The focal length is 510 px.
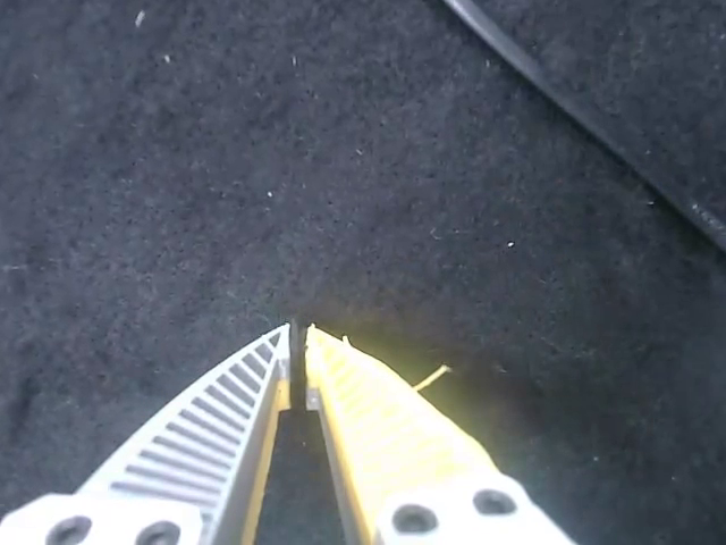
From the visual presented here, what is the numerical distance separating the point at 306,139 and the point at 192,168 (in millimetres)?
26

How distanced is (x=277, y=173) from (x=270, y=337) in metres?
0.036

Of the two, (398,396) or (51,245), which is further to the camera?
(51,245)

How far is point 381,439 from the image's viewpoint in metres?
0.085

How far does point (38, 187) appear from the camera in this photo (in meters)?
0.115

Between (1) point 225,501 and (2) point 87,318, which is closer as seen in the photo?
(1) point 225,501

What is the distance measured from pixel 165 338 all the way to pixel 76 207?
35 millimetres

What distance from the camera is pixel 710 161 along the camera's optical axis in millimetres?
111

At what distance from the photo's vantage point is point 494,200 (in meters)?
0.112

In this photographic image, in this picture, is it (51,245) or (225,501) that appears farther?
(51,245)

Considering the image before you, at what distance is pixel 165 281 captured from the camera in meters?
0.116

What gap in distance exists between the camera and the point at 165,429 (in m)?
0.087

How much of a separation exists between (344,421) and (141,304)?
0.057m

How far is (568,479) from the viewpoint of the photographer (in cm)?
11.9

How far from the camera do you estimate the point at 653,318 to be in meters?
0.114

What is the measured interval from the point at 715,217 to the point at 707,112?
0.073 feet

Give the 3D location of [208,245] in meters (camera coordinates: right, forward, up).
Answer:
(-0.032, 0.115, 0.004)

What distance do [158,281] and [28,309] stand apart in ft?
0.101

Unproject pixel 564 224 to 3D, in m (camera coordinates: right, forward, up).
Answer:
(0.046, 0.113, 0.009)

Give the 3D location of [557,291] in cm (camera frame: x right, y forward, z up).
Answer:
(4.6, 11.4, -0.6)

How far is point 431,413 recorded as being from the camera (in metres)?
0.089
